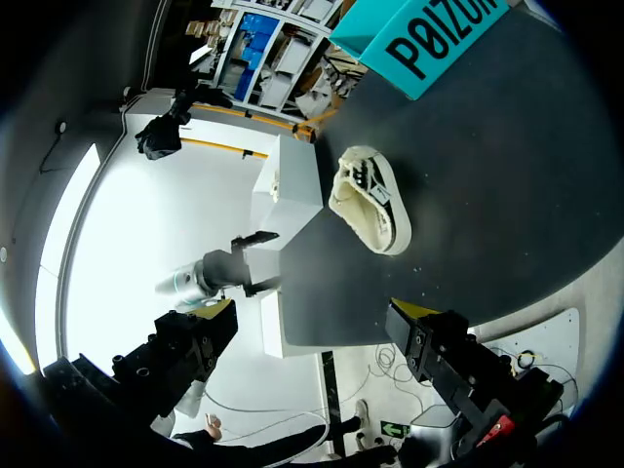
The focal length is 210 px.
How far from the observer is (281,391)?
52.62 inches

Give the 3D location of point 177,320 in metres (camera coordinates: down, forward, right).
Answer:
(0.036, 0.064, -0.054)

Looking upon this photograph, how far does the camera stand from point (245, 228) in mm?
1781

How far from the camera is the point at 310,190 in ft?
2.024

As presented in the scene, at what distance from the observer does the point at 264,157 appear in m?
1.612

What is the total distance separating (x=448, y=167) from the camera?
0.871ft

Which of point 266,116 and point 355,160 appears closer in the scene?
point 355,160

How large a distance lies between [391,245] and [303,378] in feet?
5.629

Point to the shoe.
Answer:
(370,201)

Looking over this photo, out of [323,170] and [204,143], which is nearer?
[323,170]

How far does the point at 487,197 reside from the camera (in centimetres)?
20.5

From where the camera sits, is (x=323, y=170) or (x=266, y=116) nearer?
(x=323, y=170)

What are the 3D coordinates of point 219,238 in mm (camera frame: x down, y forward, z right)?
(57, 1639, -796)

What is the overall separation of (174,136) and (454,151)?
1.660 meters

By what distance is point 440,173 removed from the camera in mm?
282

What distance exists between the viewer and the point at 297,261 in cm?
72.0

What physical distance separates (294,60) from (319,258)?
6.780 feet

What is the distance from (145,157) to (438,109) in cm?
242.5
